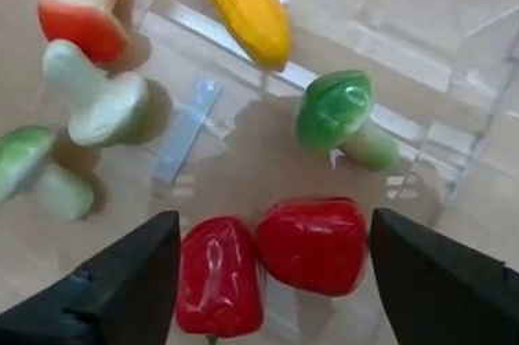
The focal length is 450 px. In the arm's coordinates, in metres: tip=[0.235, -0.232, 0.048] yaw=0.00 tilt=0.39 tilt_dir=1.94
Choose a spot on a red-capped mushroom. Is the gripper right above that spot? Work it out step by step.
Red-capped mushroom: pixel (77, 20)
Where the gripper would land: (283, 215)
Gap right in the picture ≈ -0.062 m
Gap up in the picture ≈ 0.058 m
Picture right, in the arm's axes = (cos(yaw), sin(yaw)) = (cos(0.00), sin(0.00)) = (1.000, 0.000)
Picture up, in the arm's axes = (-sin(yaw), cos(yaw)) = (0.000, 1.000)
Move = gap right * picture right + gap up * picture up = -0.062 * (1.000, 0.000) + 0.058 * (0.000, 1.000) = (-0.062, 0.058) m
New position = tip + move = (0.235, -0.232) + (-0.062, 0.058) = (0.173, -0.174) m
Length of the move = sqrt((-0.062)^2 + 0.058^2) = 0.085 m
Lined up (within 0.02 m)? 0.085 >= 0.02, so no
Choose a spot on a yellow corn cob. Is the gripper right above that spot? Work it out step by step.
Yellow corn cob: pixel (253, 10)
Where the gripper would land: (283, 215)
Gap right in the picture ≈ -0.010 m
Gap up in the picture ≈ 0.062 m
Picture right, in the arm's axes = (cos(yaw), sin(yaw)) = (cos(0.00), sin(0.00)) = (1.000, 0.000)
Picture up, in the arm's axes = (-sin(yaw), cos(yaw)) = (0.000, 1.000)
Move = gap right * picture right + gap up * picture up = -0.010 * (1.000, 0.000) + 0.062 * (0.000, 1.000) = (-0.010, 0.062) m
New position = tip + move = (0.235, -0.232) + (-0.010, 0.062) = (0.225, -0.170) m
Length of the move = sqrt((-0.010)^2 + 0.062^2) = 0.063 m
Lined up (within 0.02 m)? 0.063 >= 0.02, so no
